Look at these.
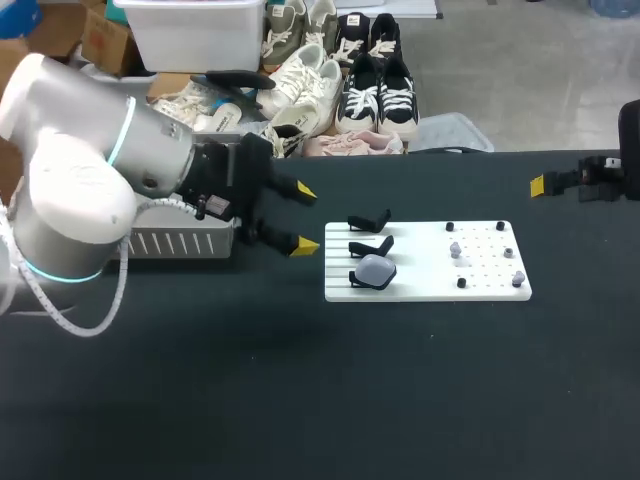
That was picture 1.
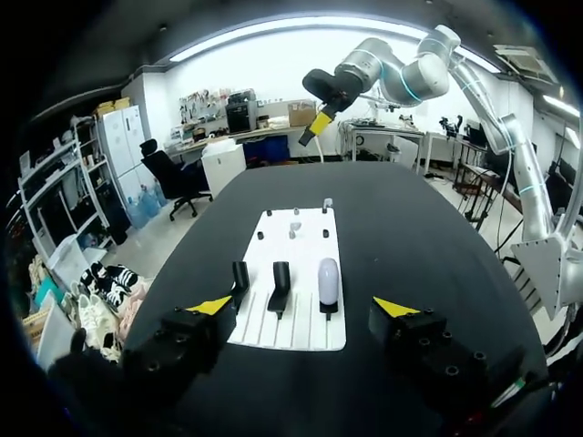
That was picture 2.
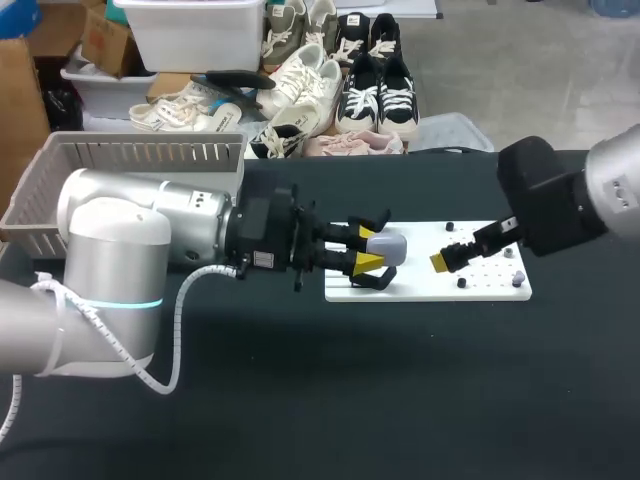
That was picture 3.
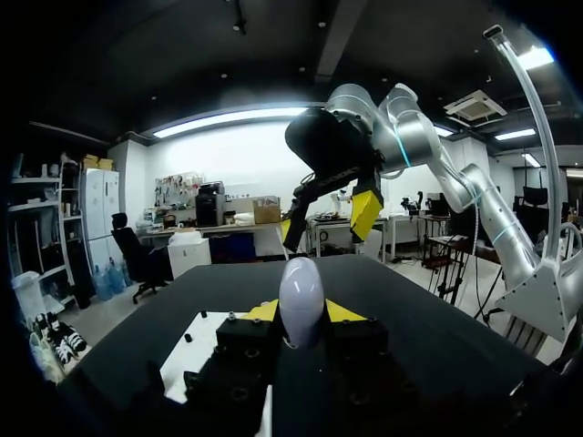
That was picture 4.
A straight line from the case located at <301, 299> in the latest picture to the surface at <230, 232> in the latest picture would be 2.833 metres long.
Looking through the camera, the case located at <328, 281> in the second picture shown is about 0.201 metres away.
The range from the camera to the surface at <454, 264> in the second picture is 0.262 metres.
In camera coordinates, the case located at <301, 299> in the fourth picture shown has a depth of 0.093 metres.
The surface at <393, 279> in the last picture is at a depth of 0.467 metres.
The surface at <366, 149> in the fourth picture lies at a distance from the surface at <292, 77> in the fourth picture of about 3.367 metres.
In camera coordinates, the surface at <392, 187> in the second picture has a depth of 0.516 metres.
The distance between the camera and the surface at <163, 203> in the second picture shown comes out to 2.483 metres.
